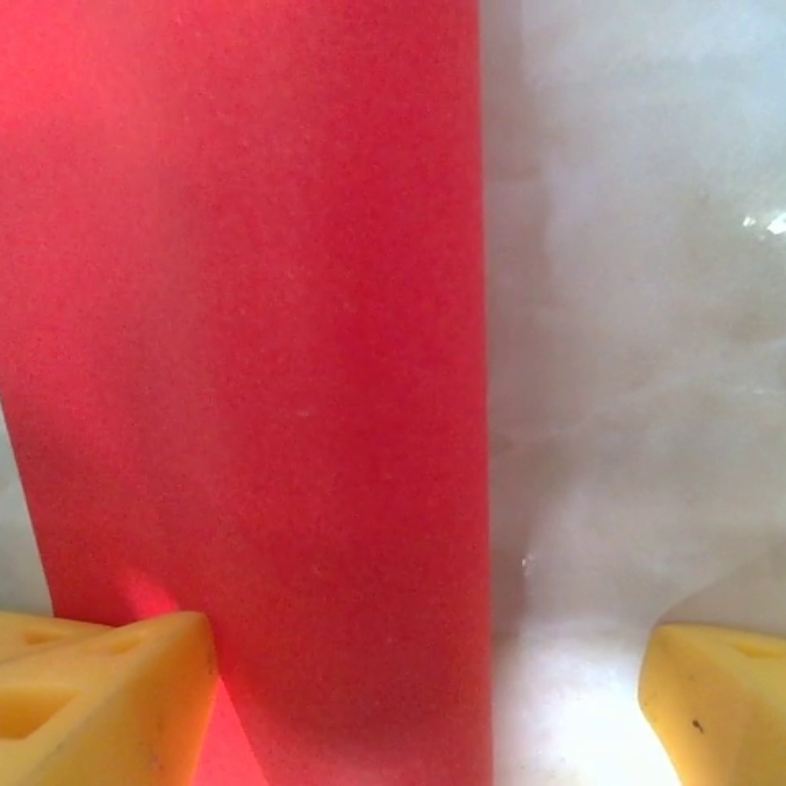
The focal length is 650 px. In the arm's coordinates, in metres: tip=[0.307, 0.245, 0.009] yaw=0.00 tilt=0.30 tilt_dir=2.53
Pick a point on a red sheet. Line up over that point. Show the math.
Red sheet: at (216, 200)
Going straight down, the gripper lands at: (442, 643)
Gap right in the picture: about -0.028 m
Gap up in the picture: about 0.061 m
Picture right, in the arm's axes = (cos(yaw), sin(yaw)) = (cos(0.00), sin(0.00)) = (1.000, 0.000)
Picture up, in the arm's axes = (-sin(yaw), cos(yaw)) = (0.000, 1.000)
Move = gap right * picture right + gap up * picture up = -0.028 * (1.000, 0.000) + 0.061 * (0.000, 1.000) = (-0.028, 0.061) m
Target = tip + move = (0.307, 0.245) + (-0.028, 0.061) = (0.279, 0.306) m
Length of the move = sqrt((-0.028)^2 + 0.061^2) = 0.067 m
Lined up already (within 0.02 m)? 0.067 >= 0.02, so no
